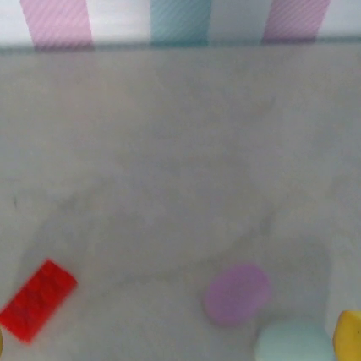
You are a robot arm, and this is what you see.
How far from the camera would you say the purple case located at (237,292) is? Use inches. 10.8 inches
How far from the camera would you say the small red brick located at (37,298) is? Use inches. 10.7 inches
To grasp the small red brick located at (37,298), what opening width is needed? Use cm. 3.4 centimeters
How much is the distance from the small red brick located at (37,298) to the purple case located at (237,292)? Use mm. 164 millimeters
